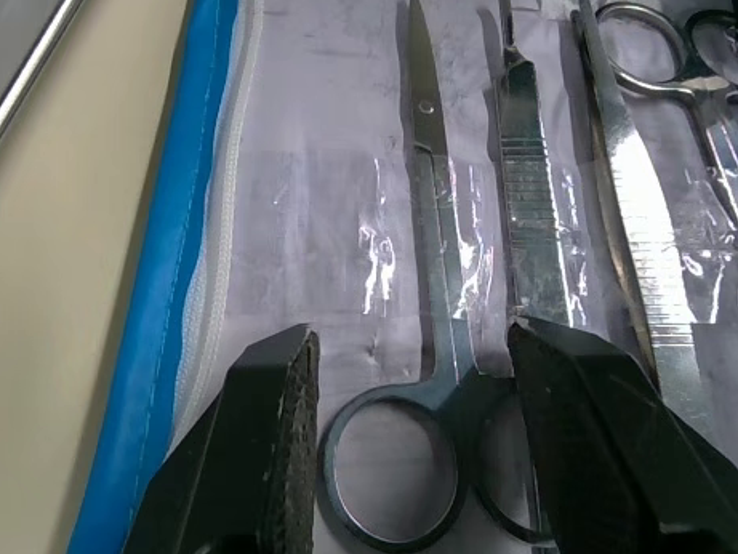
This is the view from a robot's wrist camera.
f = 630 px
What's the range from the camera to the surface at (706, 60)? 14.0 cm
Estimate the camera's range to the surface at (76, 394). 10.8 cm
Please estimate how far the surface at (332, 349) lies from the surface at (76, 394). 4.6 cm
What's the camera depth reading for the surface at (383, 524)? 9.7 cm
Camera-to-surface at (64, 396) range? 10.8 cm
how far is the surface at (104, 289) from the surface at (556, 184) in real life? 8.8 cm
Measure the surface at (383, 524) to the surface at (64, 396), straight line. 5.9 cm
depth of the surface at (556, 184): 12.2 cm
